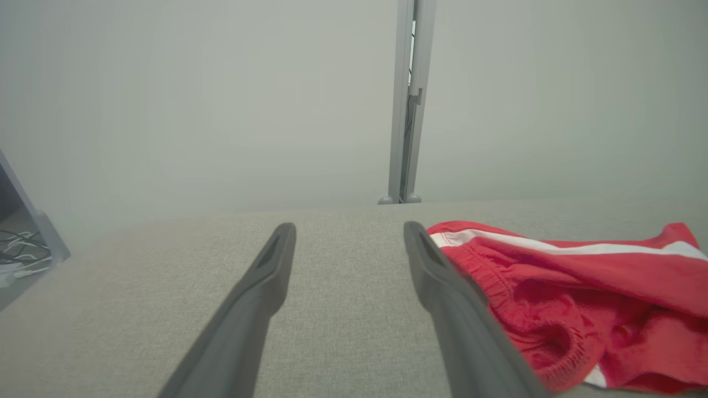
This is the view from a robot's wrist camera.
Input: Tell me the distance from the camera to the point at column 224, row 15. In centimetres, please.
Output: 49.6 cm.
Input: What's the camera's distance to the point at column 392, row 79 (centimetres)?
Output: I'd estimate 57.0 cm.
Input: For this image, determine the depth of the point at column 131, row 289. In centimetres, please.
Output: 26.3 cm from the camera.
Input: Determine whether the point at column 315, row 297 is located at a distance greater than 30 cm from the camera.
Output: No
